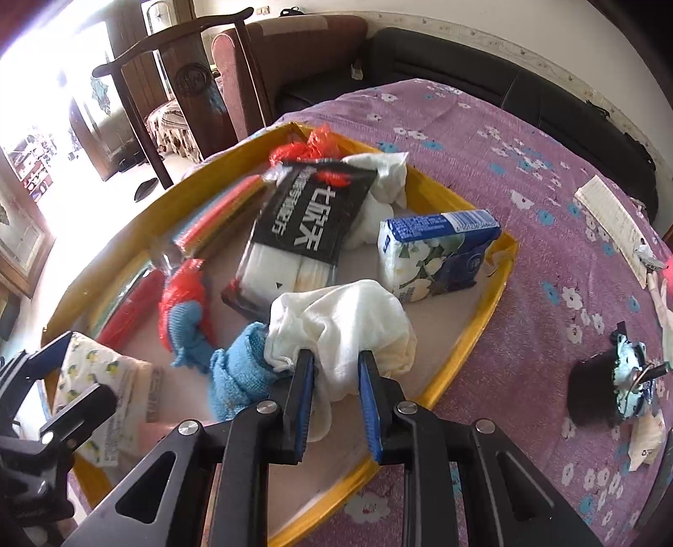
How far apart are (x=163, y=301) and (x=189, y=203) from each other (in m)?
0.106

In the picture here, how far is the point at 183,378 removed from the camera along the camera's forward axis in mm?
141

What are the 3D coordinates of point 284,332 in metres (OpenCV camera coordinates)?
(-0.022, 0.019, 0.115)

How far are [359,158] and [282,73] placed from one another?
121.7cm

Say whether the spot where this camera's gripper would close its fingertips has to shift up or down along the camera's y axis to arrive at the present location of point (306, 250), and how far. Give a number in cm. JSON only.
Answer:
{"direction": "up", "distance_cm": 5.8}

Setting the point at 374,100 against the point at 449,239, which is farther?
the point at 374,100

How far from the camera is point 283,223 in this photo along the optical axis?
143mm

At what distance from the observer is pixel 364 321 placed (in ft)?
0.387

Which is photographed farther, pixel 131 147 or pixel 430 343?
pixel 131 147

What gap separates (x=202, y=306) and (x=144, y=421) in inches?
3.32

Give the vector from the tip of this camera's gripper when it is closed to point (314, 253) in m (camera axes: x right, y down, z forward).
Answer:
(-0.011, -0.056, 0.006)

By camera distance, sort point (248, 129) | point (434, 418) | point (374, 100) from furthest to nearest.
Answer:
1. point (248, 129)
2. point (374, 100)
3. point (434, 418)

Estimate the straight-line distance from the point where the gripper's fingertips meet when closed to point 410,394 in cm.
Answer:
5.0

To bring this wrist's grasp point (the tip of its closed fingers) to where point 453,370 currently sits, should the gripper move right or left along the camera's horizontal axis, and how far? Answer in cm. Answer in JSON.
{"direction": "right", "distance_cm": 5.4}

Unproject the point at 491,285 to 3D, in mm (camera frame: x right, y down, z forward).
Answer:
(99, -3, 139)

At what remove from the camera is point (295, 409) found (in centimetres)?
8.0

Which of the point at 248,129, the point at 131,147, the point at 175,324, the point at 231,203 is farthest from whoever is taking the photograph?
the point at 131,147

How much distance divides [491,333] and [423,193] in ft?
0.363

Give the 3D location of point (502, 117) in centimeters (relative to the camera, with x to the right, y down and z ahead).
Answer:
(34.1, -34.6, 34.6)

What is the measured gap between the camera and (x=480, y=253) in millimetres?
139

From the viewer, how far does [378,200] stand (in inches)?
6.64

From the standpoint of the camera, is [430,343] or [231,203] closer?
[430,343]

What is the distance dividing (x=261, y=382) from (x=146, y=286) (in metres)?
0.114

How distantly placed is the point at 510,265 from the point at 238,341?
0.160 metres

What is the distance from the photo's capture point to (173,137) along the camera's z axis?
1.496 metres

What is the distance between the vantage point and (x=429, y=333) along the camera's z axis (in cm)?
15.3

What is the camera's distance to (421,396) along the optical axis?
0.415ft
